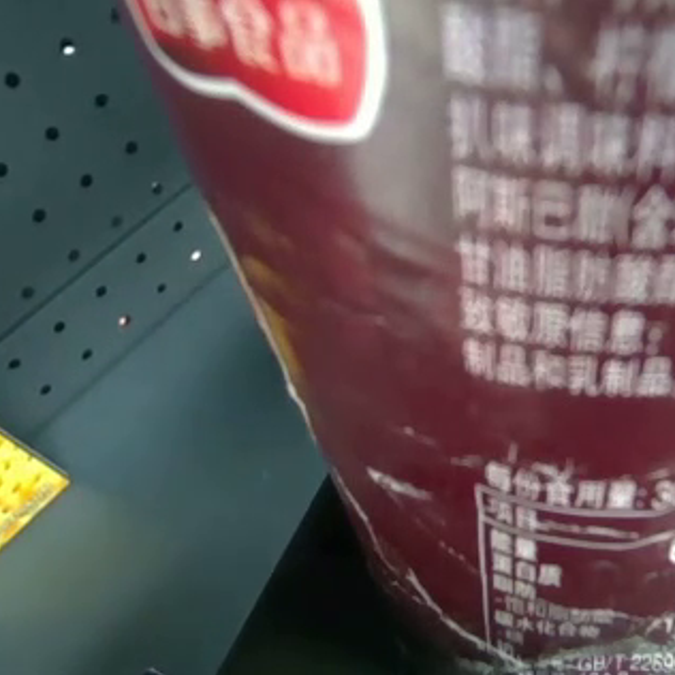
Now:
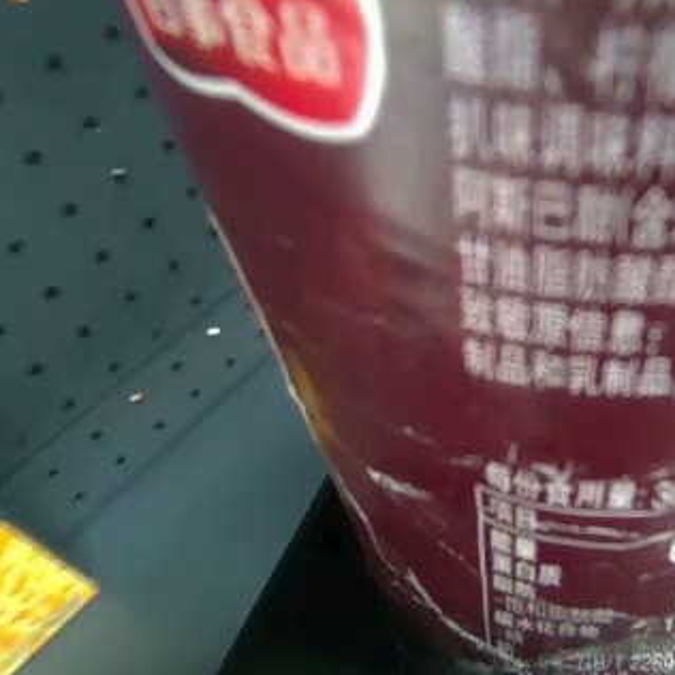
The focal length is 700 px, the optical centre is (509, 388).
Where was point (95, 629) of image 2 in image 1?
[69, 521]
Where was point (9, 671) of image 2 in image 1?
out of view
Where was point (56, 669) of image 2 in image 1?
[30, 557]
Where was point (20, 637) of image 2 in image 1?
out of view
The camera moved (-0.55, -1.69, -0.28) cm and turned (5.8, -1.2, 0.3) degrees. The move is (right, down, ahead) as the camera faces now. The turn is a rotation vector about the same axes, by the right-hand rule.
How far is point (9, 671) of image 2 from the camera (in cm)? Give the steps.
In image 1: out of view, so can't triangulate
Estimated depth ≈ 28.4 cm
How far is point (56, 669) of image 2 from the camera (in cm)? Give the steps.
In image 1: (30, 557)
Lens distortion: too large to triangulate
Estimated depth ≈ 28.8 cm
